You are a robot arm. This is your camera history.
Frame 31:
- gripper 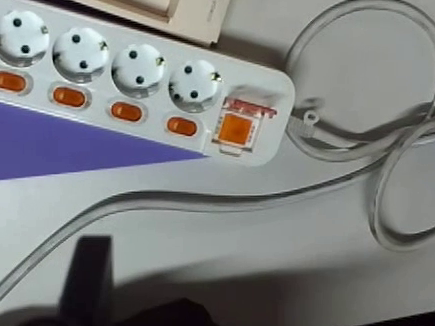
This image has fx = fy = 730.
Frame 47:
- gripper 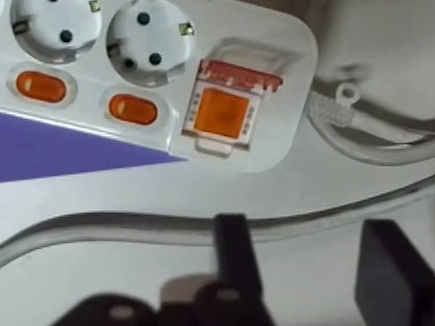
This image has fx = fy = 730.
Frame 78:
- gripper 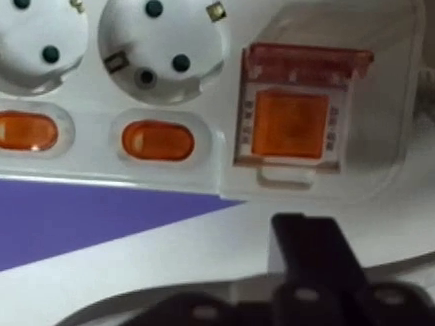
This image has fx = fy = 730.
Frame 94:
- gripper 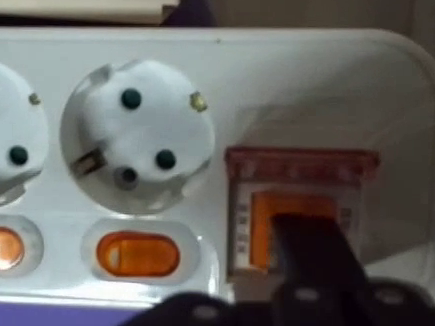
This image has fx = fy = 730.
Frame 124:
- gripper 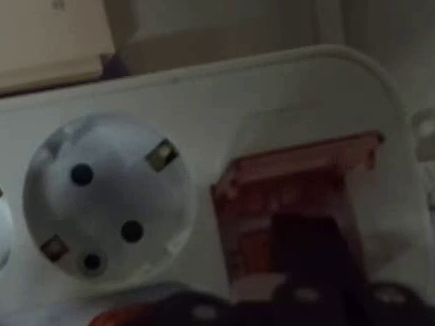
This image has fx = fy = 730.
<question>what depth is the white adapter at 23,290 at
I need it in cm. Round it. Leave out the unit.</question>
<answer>16</answer>
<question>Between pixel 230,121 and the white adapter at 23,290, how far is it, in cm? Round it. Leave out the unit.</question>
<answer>6</answer>
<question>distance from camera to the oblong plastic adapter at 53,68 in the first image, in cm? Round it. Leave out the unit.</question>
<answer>50</answer>
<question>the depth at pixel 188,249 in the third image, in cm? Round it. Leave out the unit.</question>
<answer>27</answer>
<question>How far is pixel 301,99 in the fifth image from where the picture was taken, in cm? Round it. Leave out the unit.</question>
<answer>18</answer>
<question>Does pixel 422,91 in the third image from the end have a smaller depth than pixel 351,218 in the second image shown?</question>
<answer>yes</answer>
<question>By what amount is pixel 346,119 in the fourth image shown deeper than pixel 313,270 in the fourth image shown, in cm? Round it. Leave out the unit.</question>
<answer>4</answer>
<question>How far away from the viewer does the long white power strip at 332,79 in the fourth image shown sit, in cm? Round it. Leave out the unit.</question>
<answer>18</answer>
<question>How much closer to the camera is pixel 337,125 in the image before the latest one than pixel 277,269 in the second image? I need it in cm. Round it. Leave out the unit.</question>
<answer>22</answer>
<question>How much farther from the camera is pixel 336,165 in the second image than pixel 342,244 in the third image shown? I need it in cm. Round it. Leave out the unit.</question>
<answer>24</answer>
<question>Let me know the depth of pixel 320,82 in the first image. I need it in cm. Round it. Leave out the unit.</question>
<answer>59</answer>
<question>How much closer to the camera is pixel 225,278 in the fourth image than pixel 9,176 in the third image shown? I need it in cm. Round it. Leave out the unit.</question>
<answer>4</answer>
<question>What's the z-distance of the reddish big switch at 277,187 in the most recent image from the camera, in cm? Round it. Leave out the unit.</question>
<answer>18</answer>
